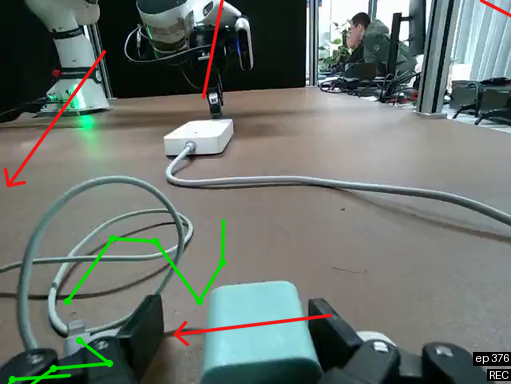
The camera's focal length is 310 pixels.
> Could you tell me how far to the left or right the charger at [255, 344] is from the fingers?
right 8 millimeters
